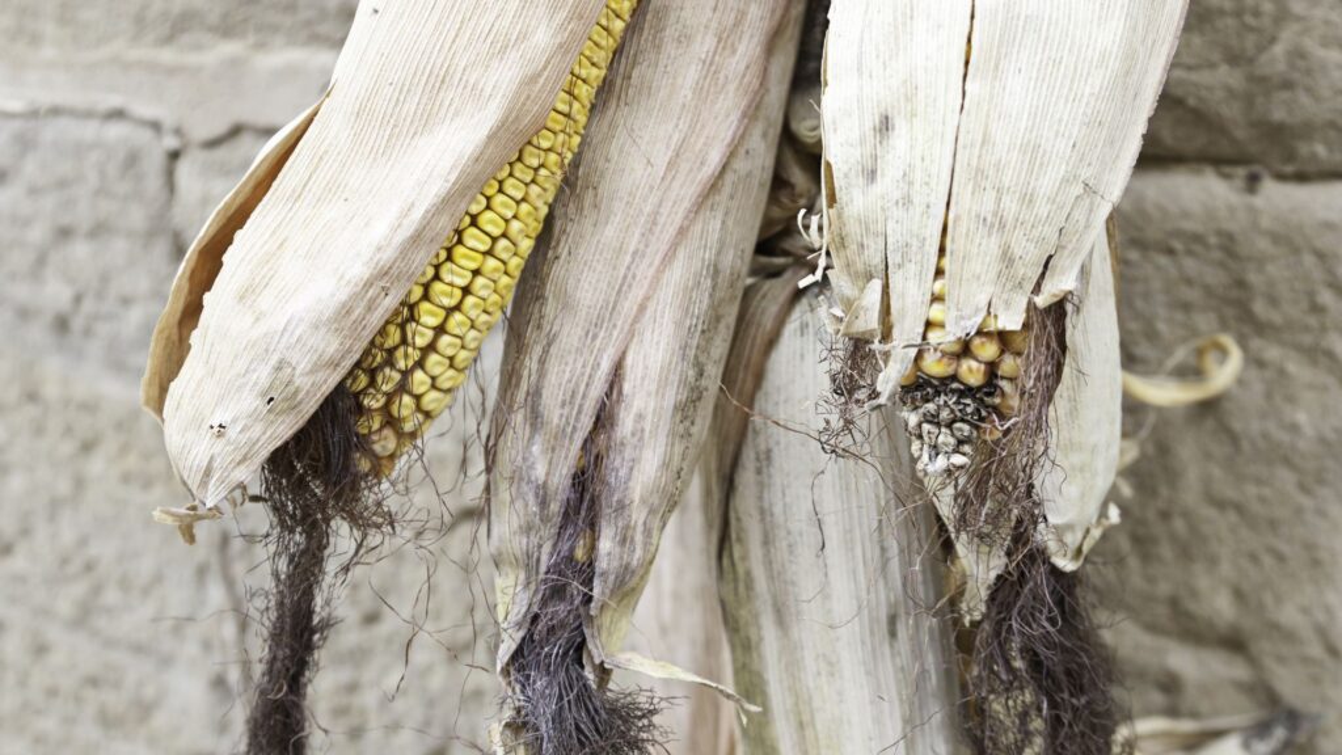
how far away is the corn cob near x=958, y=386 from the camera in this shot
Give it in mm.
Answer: Roughly 445 millimeters.
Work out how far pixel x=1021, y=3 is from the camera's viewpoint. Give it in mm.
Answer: Somewhere near 432 millimeters.
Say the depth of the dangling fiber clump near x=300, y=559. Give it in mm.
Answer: About 515 millimeters.
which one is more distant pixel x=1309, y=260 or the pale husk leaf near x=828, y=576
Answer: The more distant is pixel x=1309, y=260.
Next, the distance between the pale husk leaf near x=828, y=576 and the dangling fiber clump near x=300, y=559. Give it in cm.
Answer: The distance is about 16.5 centimeters.
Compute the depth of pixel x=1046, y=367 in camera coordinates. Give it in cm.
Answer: 44.3 centimeters or so.
